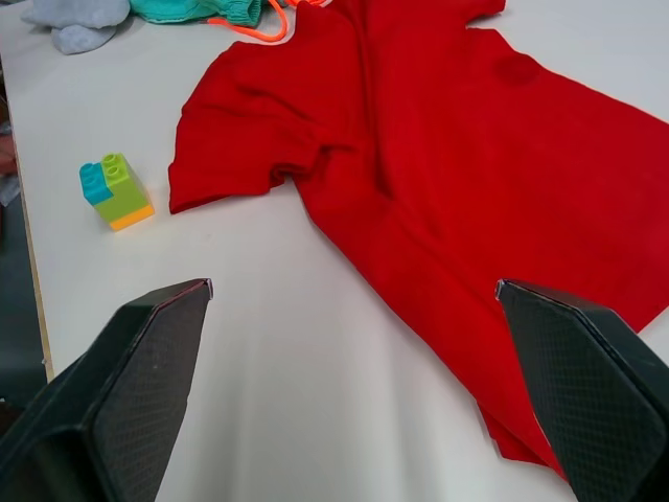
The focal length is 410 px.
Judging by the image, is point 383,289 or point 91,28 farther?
point 91,28

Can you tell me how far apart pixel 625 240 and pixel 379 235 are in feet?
0.419

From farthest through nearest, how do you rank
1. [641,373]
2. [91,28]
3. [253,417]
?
[91,28] > [253,417] > [641,373]

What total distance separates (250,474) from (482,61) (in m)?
0.328

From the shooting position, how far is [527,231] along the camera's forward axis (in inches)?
8.89

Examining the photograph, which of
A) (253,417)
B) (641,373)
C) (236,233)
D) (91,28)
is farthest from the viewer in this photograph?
(91,28)

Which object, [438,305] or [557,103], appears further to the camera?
[557,103]

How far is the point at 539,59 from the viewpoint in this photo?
0.309 m

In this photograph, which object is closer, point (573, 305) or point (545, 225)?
point (573, 305)

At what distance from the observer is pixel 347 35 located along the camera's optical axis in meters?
0.384

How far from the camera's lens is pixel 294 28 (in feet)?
1.405

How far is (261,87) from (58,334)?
0.787 ft

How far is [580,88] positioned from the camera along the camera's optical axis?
28.0cm

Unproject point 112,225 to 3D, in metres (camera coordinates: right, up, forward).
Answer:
(-0.147, 0.015, 0.269)

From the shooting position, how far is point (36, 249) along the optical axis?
0.274 m

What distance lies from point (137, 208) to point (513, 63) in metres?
0.298

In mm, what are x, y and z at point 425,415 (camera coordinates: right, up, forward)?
(39, -72, 175)

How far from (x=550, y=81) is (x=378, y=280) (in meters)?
0.205

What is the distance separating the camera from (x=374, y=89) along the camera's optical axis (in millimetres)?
316

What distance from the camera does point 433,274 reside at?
0.211 metres

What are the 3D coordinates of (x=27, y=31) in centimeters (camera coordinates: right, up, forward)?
(-38.3, 27.1, 50.4)

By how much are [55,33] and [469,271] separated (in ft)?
1.699

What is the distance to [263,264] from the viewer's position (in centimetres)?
24.0
